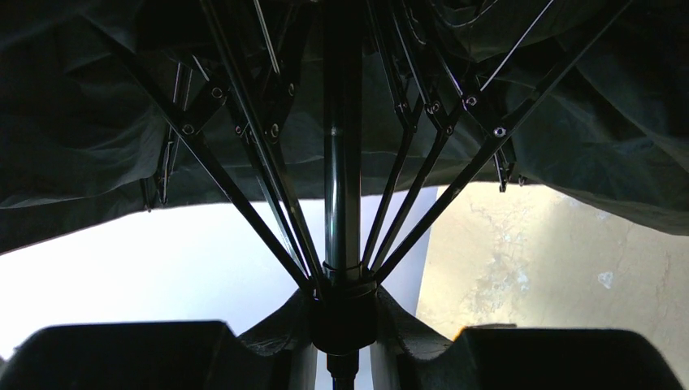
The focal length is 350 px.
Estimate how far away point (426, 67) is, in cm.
11.3
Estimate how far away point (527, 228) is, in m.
0.47
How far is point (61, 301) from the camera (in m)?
0.52
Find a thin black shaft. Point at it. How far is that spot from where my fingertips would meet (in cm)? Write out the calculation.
Where the fingertips would meet: pixel (345, 286), depth ≈ 14.6 cm
Thin black shaft: pixel (343, 16), depth ≈ 9.9 cm
Ahead = object depth − fingertip depth = 9.9 − 14.6 = -4.7 cm
Right of the fingertips ≈ 0.0 cm
Down from the fingertips ≈ -8.8 cm
Straight-line distance = √(ahead² + right² + down²) = √((-4.7)² + 0.0² + (-8.8)²) = 10.0 cm
